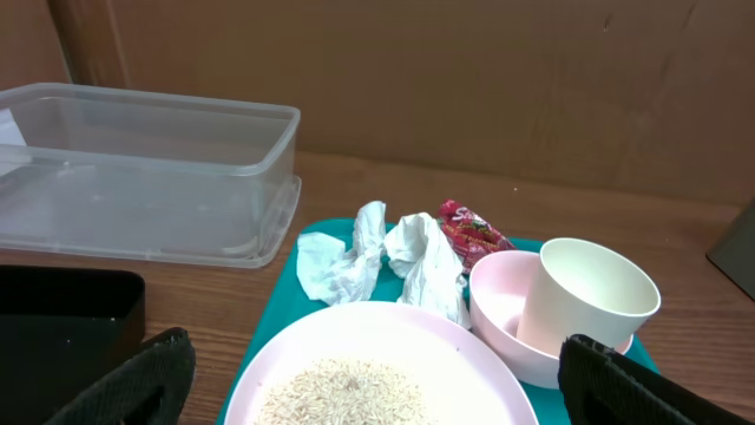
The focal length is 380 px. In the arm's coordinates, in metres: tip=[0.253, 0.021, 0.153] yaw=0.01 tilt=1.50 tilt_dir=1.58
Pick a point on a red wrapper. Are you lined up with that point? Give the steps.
Red wrapper: pixel (476, 240)
Where the gripper would land if lowered vertically: below the image
Offset right in the image ≈ 0.107 m
Offset up in the image ≈ 0.247 m
Image right, in the arm's axes = (cos(yaw), sin(yaw)) = (cos(0.01), sin(0.01)) = (1.000, 0.010)
Image up, in the arm's axes = (-sin(yaw), cos(yaw)) = (-0.010, 1.000)
Move = offset right × image right + offset up × image up = 0.107 × (1.000, 0.010) + 0.247 × (-0.010, 1.000) = (0.105, 0.248) m
Target = tip + move = (0.253, 0.021) + (0.105, 0.248) = (0.358, 0.269) m
Length of the move = √(0.105² + 0.248²) = 0.269 m
Lined up (within 0.02 m)? 0.269 ≥ 0.02, so no
